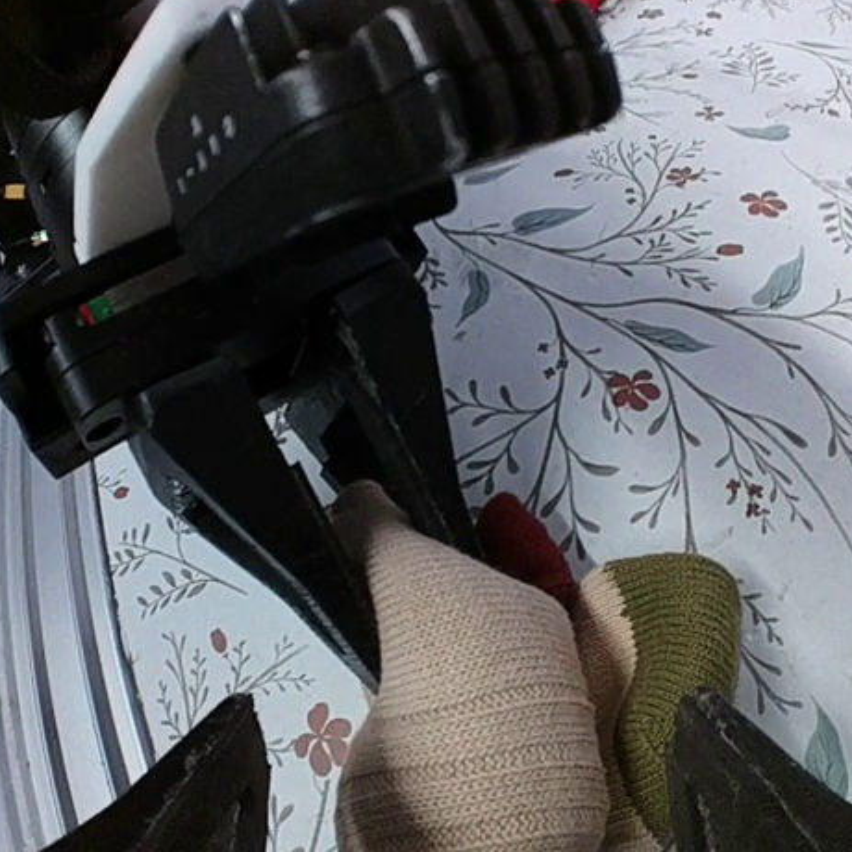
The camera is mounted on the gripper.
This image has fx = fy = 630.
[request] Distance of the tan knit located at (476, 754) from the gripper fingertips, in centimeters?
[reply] about 0.6cm
